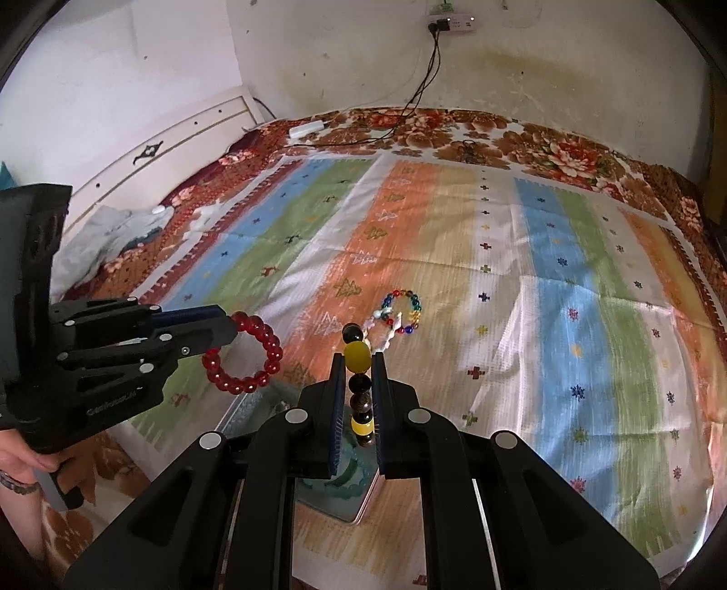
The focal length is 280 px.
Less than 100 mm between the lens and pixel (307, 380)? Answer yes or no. No.
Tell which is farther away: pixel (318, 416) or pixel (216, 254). Pixel (216, 254).
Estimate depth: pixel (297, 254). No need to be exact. 460 mm.
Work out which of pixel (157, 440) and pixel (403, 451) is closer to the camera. Pixel (403, 451).
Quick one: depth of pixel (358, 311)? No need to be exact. 371 mm.
